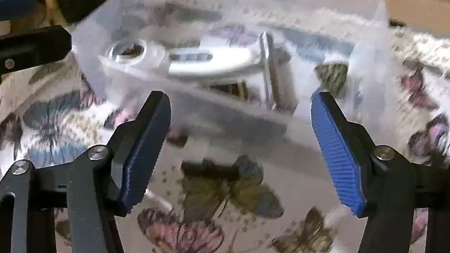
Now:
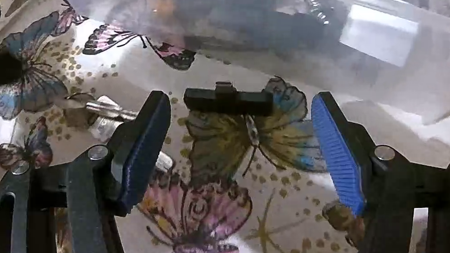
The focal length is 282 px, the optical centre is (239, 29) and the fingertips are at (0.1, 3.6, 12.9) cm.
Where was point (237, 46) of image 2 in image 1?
[216, 134]
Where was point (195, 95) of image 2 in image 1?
[188, 166]
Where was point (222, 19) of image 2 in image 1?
[206, 114]
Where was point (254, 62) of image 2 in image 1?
[228, 145]
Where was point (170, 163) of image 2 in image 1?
[170, 208]
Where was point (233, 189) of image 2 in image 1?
[211, 225]
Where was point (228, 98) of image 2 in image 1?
[210, 168]
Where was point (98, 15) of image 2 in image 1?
[114, 99]
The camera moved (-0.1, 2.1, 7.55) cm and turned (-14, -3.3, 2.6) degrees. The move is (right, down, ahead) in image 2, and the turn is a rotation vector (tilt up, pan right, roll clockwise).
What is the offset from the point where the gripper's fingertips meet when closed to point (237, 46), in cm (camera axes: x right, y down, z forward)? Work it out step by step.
Match in image 1: (216, 134)
Lens distortion: too large to triangulate
Depth: about 13.9 cm
Right of the camera = (x - centre x) * depth / focal length = (237 - 239) * 13.9 / 282 = -0.1 cm
Down from the camera = (y - centre y) * depth / focal length = (46 - 29) * 13.9 / 282 = 0.8 cm
From the fingertips = (right, down, depth) - fingertips = (-0.1, 0.8, 13.9) - (0.1, 3.6, 12.9) = (-0.2, -2.8, 1.0) cm
Between the fingers? no
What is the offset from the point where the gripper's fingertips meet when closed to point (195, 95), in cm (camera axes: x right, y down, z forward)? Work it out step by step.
Match in image 1: (188, 166)
Lens distortion: too large to triangulate
Depth: about 13.4 cm
Right of the camera = (x - centre x) * depth / focal length = (195 - 239) * 13.4 / 282 = -2.1 cm
Down from the camera = (y - centre y) * depth / focal length = (95 - 29) * 13.4 / 282 = 3.1 cm
From the fingertips = (right, down, depth) - fingertips = (-2.1, 3.1, 13.4) - (0.1, 3.6, 12.9) = (-2.2, -0.5, 0.5) cm
Between the fingers? maybe
